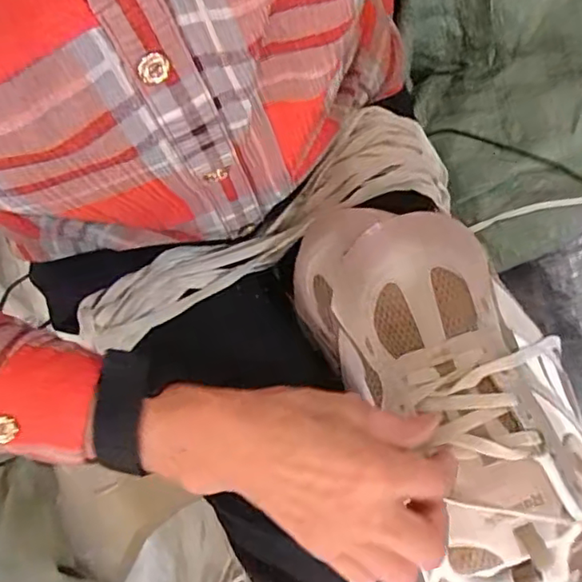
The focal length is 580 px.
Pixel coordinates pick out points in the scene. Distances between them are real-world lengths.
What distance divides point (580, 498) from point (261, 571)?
0.19 m

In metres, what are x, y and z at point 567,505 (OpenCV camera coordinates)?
(0.154, 0.119, 0.323)

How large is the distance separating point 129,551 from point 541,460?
58.4 centimetres

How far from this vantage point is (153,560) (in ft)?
2.34

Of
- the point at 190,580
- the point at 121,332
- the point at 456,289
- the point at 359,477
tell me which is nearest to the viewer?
the point at 359,477

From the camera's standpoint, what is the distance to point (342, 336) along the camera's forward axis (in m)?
0.38

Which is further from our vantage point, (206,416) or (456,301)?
(456,301)

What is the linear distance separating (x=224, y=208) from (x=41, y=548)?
556 millimetres

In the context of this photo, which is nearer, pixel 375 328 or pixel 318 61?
pixel 318 61

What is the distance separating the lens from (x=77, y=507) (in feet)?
2.44

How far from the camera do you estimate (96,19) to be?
20.7cm

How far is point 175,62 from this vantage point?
0.748 ft

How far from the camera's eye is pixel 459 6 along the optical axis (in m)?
0.76

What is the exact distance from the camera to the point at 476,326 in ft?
1.14

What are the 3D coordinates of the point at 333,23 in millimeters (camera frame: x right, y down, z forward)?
(17, -105, 229)

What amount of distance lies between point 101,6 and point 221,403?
0.17 meters

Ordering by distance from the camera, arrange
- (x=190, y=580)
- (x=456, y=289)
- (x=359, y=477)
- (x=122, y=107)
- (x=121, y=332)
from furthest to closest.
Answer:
(x=190, y=580) > (x=121, y=332) > (x=456, y=289) > (x=359, y=477) > (x=122, y=107)

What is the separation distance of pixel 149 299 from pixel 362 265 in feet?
0.49

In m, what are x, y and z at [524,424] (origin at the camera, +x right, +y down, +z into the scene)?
(0.134, 0.076, 0.333)

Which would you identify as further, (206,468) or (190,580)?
(190,580)

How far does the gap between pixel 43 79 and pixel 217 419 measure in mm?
162

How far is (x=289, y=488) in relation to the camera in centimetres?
27.0

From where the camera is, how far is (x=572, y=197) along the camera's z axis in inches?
26.34
